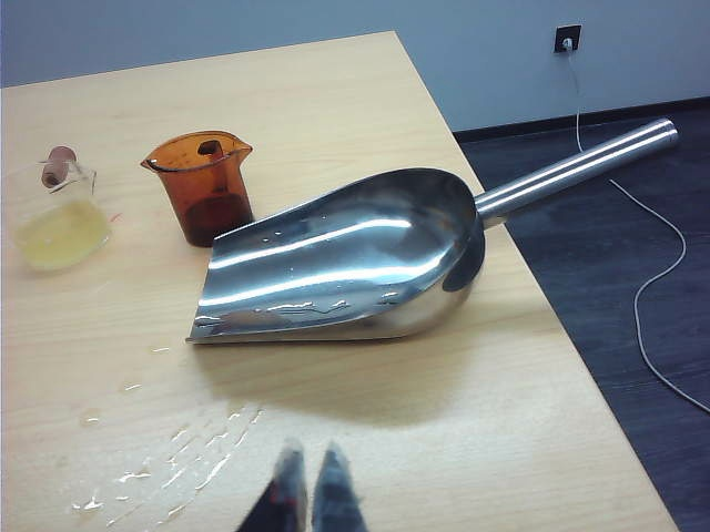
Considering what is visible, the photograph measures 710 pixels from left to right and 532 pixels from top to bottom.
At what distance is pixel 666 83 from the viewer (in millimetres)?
1968

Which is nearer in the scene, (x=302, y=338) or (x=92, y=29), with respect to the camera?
(x=302, y=338)

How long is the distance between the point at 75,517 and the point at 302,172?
0.290 metres

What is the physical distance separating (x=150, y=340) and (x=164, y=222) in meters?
0.127

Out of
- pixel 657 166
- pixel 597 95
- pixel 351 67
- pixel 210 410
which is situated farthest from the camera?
pixel 597 95

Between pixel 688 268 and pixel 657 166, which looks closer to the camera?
pixel 688 268

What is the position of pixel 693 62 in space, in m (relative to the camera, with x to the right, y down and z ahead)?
(1.263, -0.767, 1.915)

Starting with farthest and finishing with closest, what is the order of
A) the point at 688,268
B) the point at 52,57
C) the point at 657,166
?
the point at 657,166 > the point at 52,57 > the point at 688,268

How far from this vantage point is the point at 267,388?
0.831ft

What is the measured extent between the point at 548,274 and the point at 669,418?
500 millimetres

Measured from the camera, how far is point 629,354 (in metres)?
1.218

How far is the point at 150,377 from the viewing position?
0.267 metres

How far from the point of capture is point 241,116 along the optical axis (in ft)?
1.749

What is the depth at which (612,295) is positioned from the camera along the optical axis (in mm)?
1369

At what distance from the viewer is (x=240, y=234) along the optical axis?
0.316m

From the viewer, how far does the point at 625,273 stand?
1.433 metres

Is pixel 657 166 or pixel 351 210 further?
pixel 657 166

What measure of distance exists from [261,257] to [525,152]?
188.3 centimetres

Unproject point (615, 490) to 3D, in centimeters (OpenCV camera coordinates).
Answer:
(9.9, 8.8, 19.8)

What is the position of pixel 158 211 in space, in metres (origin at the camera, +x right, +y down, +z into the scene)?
(-0.161, -0.042, 0.400)

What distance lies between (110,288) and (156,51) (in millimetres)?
1510

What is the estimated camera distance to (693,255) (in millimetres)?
1453

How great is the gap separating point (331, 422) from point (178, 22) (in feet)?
5.351
